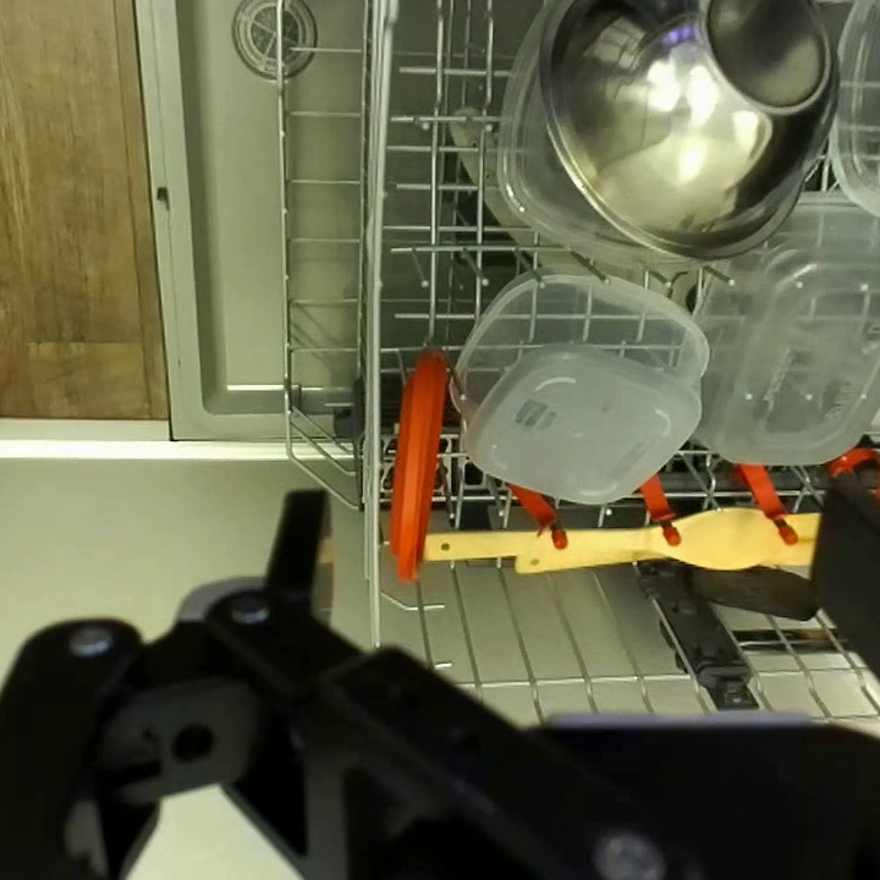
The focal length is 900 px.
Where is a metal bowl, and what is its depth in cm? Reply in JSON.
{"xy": [686, 87], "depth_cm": 50.7}
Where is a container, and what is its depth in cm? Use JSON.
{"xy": [583, 356], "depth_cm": 56.3}
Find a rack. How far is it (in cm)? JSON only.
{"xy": [550, 643], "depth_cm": 71.1}
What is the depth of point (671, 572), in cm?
78.1
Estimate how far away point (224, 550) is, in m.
1.018
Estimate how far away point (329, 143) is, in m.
0.927
